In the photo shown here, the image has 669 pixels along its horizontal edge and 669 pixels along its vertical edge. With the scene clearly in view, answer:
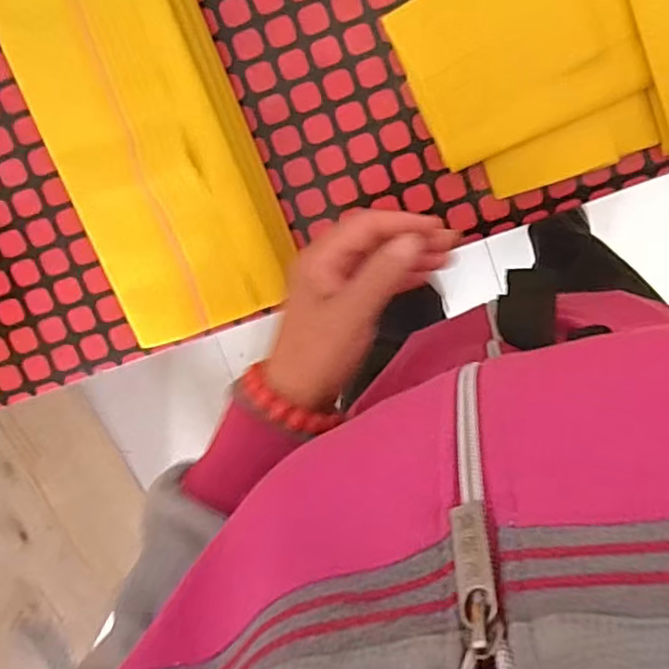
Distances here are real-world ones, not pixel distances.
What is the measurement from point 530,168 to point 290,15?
0.683 ft

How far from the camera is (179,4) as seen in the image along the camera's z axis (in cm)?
40.5

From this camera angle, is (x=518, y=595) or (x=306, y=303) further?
(x=306, y=303)

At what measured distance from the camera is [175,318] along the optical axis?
0.461m

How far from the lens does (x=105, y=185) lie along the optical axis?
440 millimetres

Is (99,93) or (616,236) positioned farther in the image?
(616,236)

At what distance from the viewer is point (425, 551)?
0.198 meters

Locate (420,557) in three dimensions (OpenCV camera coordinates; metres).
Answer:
(0.028, 0.065, 0.198)

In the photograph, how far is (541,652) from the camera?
0.162 metres

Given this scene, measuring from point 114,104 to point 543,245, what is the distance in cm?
83.1

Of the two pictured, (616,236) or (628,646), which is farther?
(616,236)

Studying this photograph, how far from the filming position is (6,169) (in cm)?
48.8

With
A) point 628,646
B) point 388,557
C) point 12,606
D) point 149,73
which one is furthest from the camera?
point 12,606

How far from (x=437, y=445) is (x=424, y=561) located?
4.0cm

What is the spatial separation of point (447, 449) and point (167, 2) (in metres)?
0.355

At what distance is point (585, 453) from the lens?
0.198 meters

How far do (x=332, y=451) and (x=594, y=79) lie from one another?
308 mm

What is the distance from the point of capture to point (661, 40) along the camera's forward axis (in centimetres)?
35.7

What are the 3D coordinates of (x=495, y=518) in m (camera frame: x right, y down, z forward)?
(0.049, 0.053, 0.190)

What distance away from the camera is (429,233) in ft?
1.158

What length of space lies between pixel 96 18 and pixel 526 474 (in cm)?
39.6

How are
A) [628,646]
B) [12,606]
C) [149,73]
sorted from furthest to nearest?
[12,606] → [149,73] → [628,646]

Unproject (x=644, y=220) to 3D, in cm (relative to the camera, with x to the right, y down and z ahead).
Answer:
(61.7, -22.9, 113.0)
